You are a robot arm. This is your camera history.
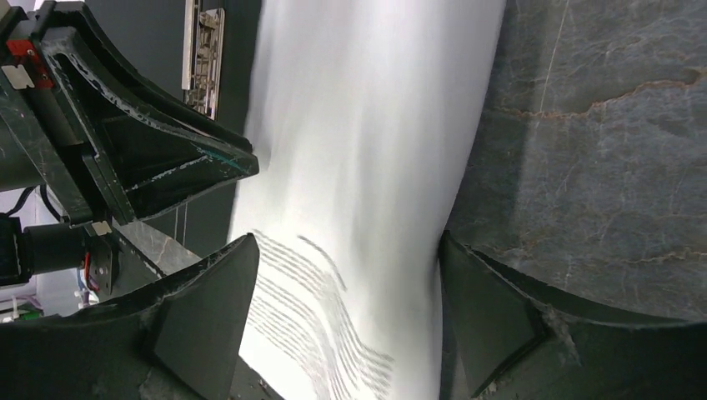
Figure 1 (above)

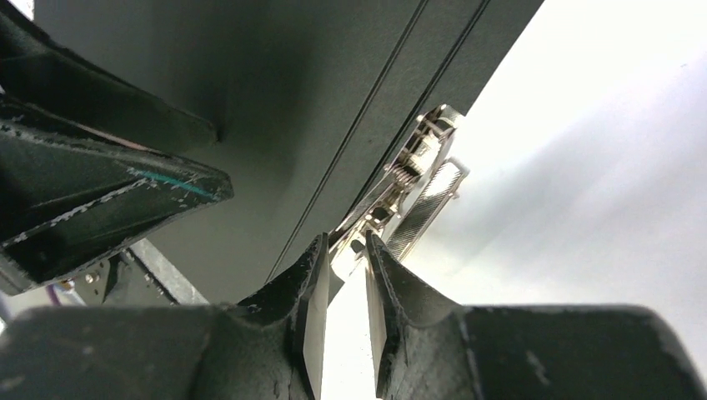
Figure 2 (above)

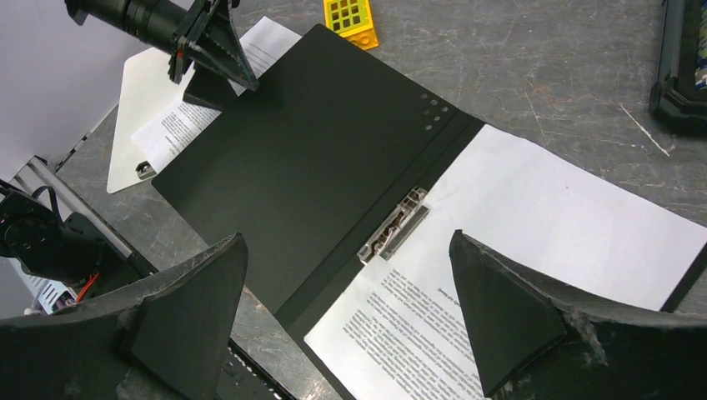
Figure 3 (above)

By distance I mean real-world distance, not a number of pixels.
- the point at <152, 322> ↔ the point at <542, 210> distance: 34 cm.
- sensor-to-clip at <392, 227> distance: 38 cm.
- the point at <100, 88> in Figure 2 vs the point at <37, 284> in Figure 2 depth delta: 3 cm.
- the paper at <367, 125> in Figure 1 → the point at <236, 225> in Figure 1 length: 14 cm.
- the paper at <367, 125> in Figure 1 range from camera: 19 cm.
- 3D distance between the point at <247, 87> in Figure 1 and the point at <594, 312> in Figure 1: 25 cm.
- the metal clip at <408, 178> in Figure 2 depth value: 15 cm.
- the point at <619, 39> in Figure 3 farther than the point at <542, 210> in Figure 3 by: 5 cm.
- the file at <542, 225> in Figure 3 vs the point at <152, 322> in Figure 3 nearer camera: The point at <152, 322> in Figure 3.
